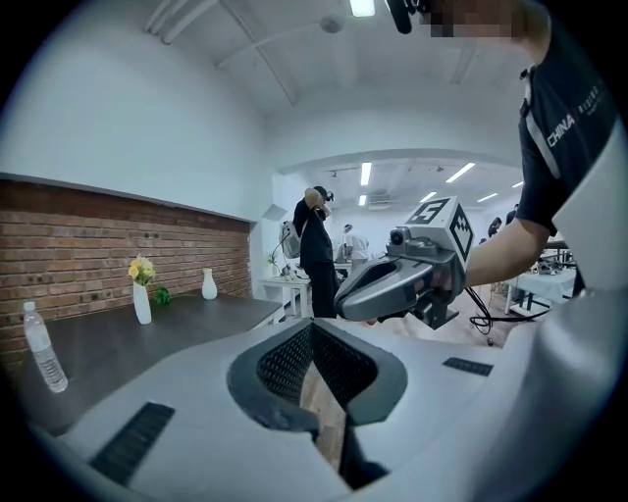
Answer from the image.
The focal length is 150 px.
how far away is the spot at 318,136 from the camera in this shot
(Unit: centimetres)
159.8 centimetres
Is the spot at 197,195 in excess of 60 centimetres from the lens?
yes
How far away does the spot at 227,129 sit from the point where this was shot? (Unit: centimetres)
114.9 centimetres
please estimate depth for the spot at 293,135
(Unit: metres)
1.689 metres
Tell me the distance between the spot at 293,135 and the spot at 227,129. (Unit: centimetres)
87.3 centimetres
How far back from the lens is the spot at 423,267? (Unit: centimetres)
13.7 centimetres
